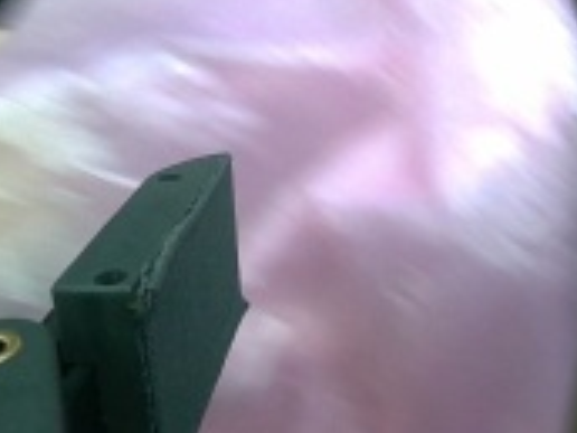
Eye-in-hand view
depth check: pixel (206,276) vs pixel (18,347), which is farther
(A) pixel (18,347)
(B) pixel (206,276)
B
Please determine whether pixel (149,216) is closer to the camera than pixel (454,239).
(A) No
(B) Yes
B
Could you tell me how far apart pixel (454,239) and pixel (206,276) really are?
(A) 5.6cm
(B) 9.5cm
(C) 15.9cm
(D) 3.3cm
A
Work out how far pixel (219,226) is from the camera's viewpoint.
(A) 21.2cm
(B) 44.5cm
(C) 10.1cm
C
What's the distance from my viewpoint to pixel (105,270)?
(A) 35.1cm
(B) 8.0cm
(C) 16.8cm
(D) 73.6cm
B
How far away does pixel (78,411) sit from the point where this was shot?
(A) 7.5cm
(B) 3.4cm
A
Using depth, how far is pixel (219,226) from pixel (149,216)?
1.2cm
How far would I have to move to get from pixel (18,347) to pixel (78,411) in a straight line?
0.8cm
